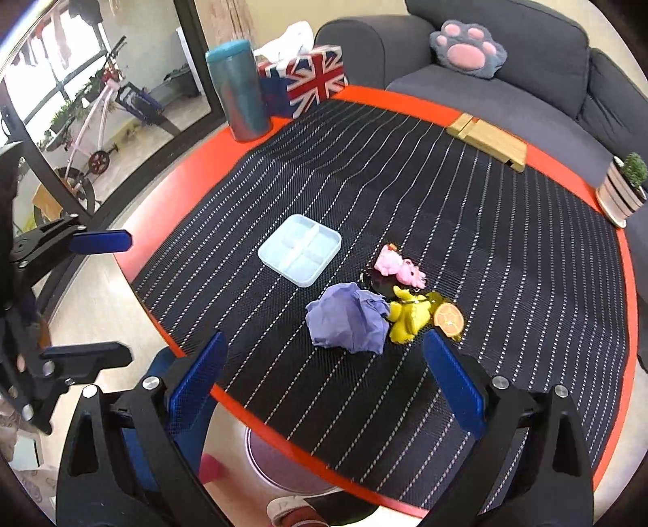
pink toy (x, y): x=395, y=266
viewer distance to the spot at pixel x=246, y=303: 203 mm
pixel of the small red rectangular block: no small red rectangular block in view
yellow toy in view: yes
